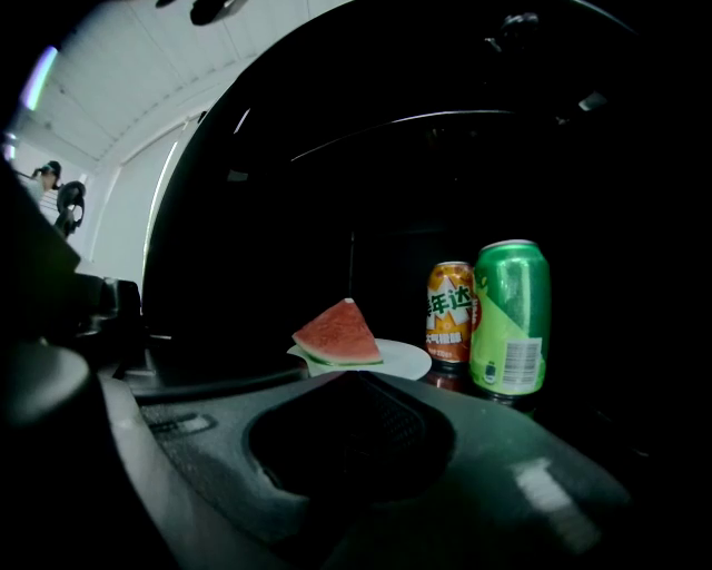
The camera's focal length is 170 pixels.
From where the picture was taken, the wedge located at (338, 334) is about 15.7 cm away.
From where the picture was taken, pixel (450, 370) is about 15.1 cm away.
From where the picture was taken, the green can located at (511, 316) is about 8.8 cm away.
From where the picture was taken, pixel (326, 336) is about 15.6 cm away.
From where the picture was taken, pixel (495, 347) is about 9.3 cm away.
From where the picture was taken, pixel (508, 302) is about 9.1 cm away.
